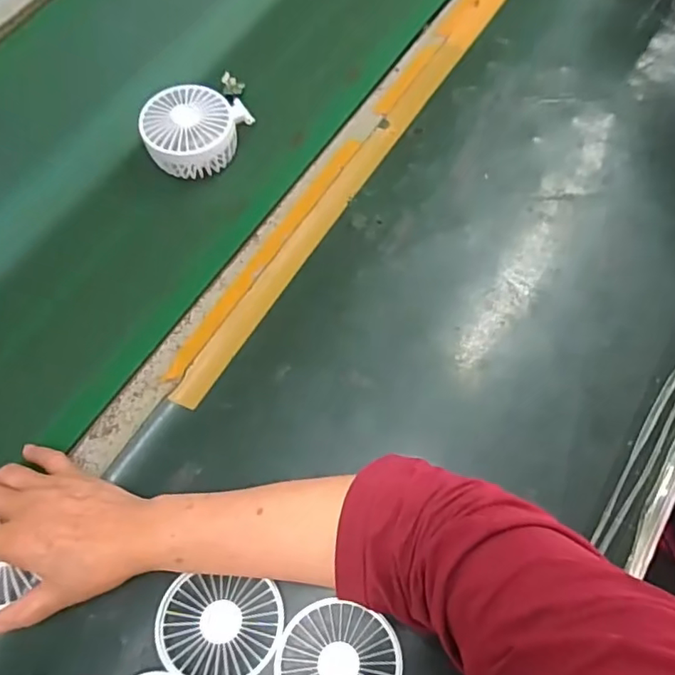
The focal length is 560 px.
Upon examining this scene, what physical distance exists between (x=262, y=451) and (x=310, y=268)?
18.0 centimetres

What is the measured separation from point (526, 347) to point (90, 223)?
428 millimetres

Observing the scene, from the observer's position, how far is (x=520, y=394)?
0.46 m

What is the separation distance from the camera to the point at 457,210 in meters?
0.56

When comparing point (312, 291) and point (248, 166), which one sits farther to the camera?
point (248, 166)

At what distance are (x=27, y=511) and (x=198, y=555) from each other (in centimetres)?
12.7

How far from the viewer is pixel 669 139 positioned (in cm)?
60.4

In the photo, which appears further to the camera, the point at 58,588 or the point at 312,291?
the point at 312,291

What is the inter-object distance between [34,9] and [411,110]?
47.8 centimetres

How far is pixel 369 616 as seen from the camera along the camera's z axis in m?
0.39

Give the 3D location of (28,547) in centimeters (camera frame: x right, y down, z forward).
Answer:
(-21.1, 14.6, 38.0)

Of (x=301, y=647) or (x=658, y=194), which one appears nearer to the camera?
(x=301, y=647)

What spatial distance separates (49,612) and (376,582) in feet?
0.78

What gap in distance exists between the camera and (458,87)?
0.63 meters

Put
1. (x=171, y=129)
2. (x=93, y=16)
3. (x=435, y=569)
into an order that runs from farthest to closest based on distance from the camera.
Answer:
1. (x=93, y=16)
2. (x=171, y=129)
3. (x=435, y=569)

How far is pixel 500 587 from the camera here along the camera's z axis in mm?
266

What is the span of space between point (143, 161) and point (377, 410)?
0.35 metres

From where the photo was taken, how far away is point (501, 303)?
1.665 ft

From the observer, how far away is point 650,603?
212 millimetres

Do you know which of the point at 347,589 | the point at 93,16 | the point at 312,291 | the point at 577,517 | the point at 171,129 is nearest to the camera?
the point at 347,589

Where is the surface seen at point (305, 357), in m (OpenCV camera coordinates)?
(-0.027, 0.021, 0.494)

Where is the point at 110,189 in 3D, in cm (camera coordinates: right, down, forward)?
(-22.1, -14.0, 58.5)

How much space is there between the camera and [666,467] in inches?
17.15
